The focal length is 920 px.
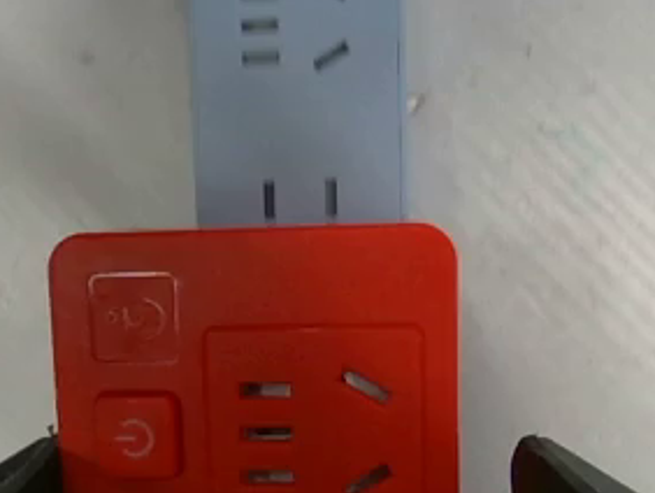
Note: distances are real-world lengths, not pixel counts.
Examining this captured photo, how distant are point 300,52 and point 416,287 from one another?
0.256ft

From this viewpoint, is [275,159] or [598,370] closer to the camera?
[275,159]

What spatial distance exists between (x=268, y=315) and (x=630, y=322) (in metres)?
0.111

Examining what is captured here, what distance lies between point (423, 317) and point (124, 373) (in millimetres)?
43

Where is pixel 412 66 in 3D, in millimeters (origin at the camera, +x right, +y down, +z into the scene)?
(19, -40, 212)

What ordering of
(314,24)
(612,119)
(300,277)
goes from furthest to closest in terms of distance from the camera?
(612,119), (314,24), (300,277)

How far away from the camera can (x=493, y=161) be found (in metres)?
0.210

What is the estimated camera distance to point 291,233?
127 mm

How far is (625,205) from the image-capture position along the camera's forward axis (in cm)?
20.7

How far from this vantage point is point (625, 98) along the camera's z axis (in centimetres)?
20.7

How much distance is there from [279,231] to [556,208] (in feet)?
0.330

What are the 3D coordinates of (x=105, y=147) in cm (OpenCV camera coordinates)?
(-5.3, -2.3, 22.0)

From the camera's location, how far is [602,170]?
20.8 centimetres

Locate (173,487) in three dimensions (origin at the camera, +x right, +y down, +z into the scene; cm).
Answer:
(-2.2, 3.5, 12.8)

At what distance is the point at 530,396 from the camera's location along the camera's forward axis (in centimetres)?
20.9

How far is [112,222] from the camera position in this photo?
0.220 m

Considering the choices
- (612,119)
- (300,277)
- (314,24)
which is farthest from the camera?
(612,119)

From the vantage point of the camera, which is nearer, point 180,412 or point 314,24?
point 180,412

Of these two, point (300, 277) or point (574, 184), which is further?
point (574, 184)

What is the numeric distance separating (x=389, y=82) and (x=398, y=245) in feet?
0.224

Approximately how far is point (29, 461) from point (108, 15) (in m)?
0.126

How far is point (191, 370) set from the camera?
0.128 meters

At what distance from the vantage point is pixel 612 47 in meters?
0.207
